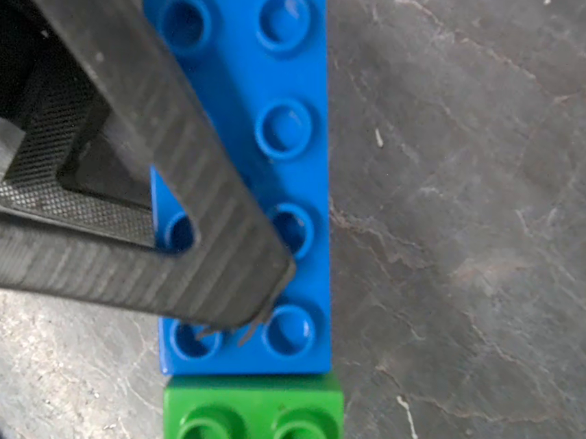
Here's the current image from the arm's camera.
Operator: How far back from the lens is the blue oblong brick near (266,161)?
Robot: around 8.1 centimetres
Operator: 3 centimetres — is point (75,253) closer than that to the camera?
Robot: no
Operator: For this image, is point (414,80) less than 37 centimetres away from the camera?
Robot: yes
